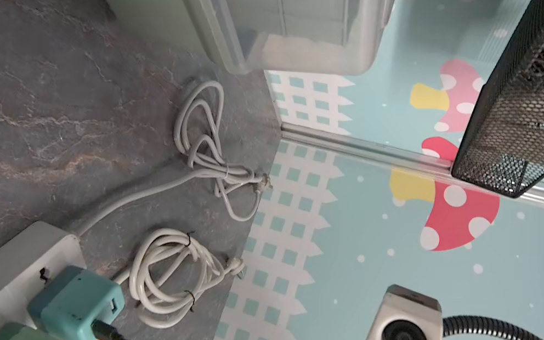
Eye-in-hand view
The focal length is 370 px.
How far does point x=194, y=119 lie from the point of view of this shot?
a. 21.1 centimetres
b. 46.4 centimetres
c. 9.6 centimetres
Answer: b
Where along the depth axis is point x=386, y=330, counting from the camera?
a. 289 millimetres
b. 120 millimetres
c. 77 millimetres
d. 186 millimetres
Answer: d
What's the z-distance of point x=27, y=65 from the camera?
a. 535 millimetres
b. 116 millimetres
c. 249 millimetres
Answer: c
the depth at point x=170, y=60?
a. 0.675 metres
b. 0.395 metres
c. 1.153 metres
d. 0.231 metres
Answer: b
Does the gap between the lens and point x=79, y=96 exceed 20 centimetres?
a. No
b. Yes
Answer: b
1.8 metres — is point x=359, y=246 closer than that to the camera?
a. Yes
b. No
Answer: a
